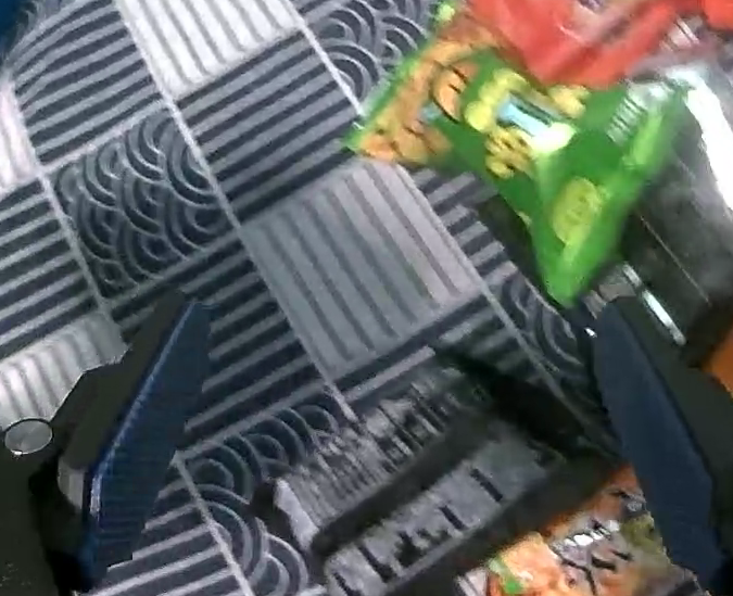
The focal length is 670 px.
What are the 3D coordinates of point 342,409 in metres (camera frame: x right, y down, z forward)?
(-0.010, 0.045, 0.267)

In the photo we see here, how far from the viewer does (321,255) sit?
0.28 metres

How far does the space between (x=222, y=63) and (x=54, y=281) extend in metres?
0.13

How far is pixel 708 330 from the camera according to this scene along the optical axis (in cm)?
21.3

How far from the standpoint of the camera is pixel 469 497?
0.20 metres

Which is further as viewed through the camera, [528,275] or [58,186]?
[58,186]

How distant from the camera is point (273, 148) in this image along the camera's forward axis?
288 millimetres

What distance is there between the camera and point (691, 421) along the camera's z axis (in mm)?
82

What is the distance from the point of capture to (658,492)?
0.285ft

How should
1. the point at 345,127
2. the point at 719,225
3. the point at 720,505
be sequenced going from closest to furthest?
the point at 720,505 → the point at 719,225 → the point at 345,127

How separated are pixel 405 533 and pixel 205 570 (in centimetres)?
9.5

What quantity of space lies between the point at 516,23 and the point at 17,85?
0.802 feet

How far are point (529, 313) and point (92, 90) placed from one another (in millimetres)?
225

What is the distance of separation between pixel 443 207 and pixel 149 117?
0.14m

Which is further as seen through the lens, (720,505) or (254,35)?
(254,35)

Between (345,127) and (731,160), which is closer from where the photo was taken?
(731,160)

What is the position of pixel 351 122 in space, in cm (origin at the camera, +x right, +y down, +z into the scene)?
(-0.7, -7.6, 28.6)

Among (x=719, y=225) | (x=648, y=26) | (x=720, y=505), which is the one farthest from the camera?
(x=648, y=26)

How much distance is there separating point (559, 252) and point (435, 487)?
0.09 metres

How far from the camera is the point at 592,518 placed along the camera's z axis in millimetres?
195

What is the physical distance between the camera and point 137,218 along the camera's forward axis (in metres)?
0.29

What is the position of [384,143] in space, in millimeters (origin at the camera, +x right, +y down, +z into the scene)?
(7, -63, 271)

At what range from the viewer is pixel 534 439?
0.21 metres
